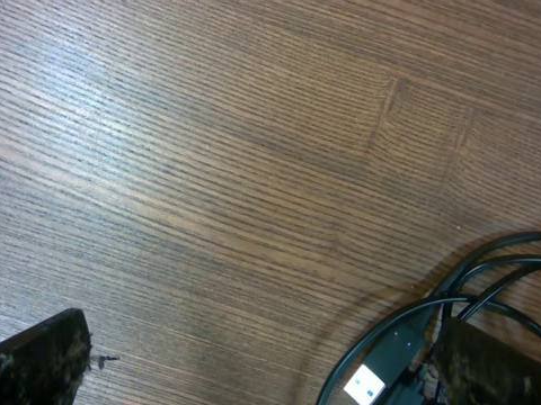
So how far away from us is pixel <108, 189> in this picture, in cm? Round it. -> It's about 15cm away.
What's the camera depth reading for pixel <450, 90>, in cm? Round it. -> Its depth is about 16cm.
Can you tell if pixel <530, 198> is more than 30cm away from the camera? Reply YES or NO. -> NO
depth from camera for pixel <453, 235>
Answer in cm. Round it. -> 16cm, roughly.
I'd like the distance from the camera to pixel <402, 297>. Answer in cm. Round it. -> Pixel <402, 297> sits about 16cm away.
